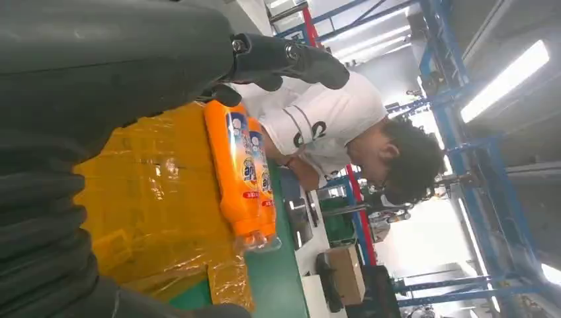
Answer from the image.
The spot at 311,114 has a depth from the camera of 32in.
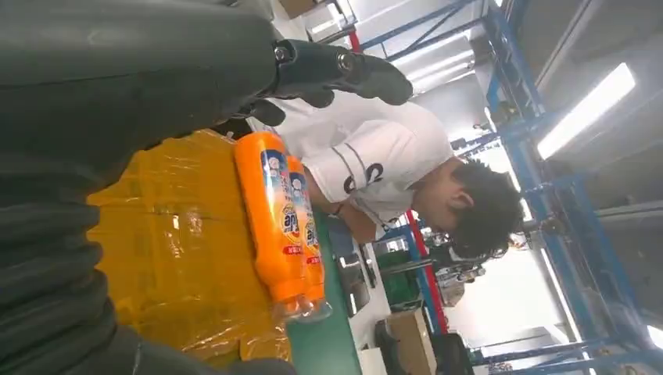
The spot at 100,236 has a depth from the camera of 11in.
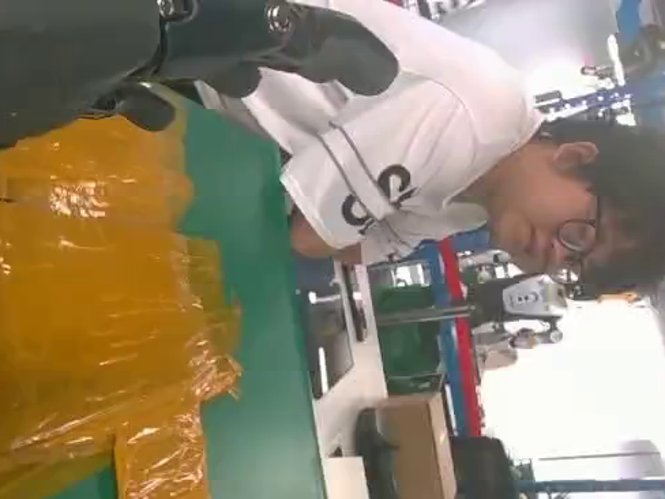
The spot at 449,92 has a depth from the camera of 30in.
